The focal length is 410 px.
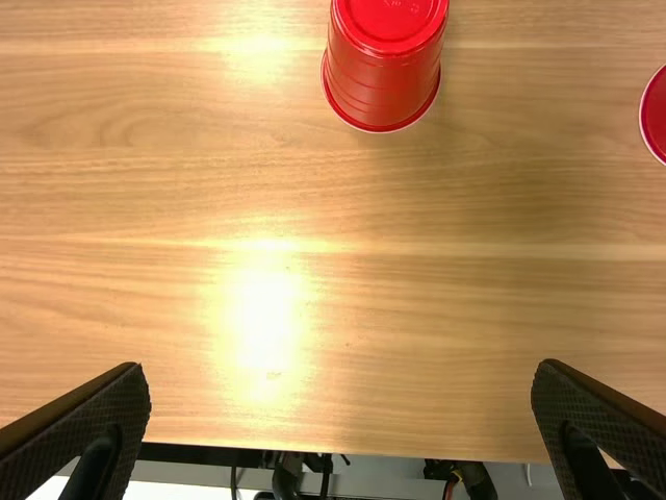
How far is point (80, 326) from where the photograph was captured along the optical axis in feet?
1.16

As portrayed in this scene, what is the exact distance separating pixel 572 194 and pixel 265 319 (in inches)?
10.71

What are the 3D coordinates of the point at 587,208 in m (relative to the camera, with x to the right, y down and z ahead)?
(0.203, -0.032, 0.326)

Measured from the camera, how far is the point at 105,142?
1.121 feet

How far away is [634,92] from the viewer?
0.32m

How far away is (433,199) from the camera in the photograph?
0.33m

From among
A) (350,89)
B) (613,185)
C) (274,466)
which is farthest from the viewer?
(274,466)

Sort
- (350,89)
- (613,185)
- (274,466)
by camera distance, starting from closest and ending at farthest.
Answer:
(350,89) → (613,185) → (274,466)

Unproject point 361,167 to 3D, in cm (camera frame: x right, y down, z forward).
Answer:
(2.0, -6.6, 33.3)

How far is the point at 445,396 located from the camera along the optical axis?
34.2 centimetres

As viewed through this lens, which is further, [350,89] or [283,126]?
[283,126]

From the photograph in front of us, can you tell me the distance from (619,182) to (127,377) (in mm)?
372

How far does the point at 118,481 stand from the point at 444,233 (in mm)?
297

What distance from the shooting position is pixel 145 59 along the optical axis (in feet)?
1.10

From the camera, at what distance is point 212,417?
0.35 m

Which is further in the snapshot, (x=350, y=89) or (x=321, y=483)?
(x=321, y=483)

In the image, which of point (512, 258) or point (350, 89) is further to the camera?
point (512, 258)

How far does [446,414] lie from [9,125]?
44.6 centimetres

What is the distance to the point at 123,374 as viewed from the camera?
75 mm

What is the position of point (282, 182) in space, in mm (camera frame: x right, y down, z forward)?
(-45, -54, 337)

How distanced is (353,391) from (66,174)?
0.31 m

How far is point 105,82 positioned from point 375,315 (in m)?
0.30

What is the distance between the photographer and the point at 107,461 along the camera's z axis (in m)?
0.07
